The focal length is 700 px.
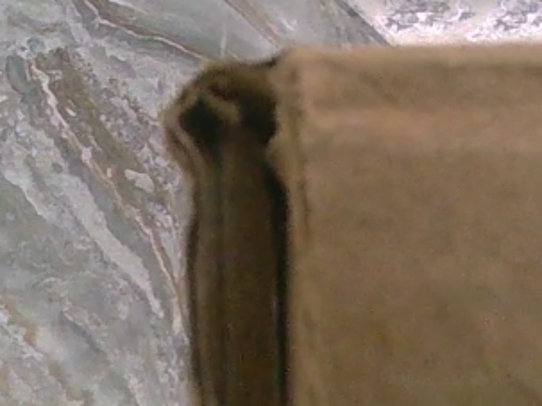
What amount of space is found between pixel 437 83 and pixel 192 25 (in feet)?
1.03

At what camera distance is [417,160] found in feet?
0.19

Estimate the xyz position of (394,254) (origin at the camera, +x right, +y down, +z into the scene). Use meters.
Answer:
(0.010, 0.004, 0.056)

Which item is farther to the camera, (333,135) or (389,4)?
(389,4)

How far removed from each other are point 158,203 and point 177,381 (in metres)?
0.08

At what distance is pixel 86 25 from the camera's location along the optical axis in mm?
297

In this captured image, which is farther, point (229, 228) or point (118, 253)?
point (118, 253)

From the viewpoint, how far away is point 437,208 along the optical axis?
5.7 cm

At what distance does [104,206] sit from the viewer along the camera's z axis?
279mm

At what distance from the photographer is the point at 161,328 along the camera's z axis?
28.6 cm

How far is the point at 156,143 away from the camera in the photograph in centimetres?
31.3

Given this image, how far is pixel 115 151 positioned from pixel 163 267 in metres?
0.05

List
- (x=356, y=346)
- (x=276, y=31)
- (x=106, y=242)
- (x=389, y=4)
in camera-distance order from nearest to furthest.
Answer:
1. (x=356, y=346)
2. (x=106, y=242)
3. (x=276, y=31)
4. (x=389, y=4)

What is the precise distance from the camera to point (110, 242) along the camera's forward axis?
27.6cm

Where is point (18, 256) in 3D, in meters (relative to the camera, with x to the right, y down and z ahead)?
(-0.087, 0.019, 0.241)

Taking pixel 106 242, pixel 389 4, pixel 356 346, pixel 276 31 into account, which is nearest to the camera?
pixel 356 346

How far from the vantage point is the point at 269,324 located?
0.06m

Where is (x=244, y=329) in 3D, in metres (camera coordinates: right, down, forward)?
(-0.002, 0.010, 0.057)

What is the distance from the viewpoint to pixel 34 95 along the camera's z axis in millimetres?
265

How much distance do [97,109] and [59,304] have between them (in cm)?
8.5

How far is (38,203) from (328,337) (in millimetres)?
219

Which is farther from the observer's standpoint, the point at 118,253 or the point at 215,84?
the point at 118,253

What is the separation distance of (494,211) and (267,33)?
0.38 meters
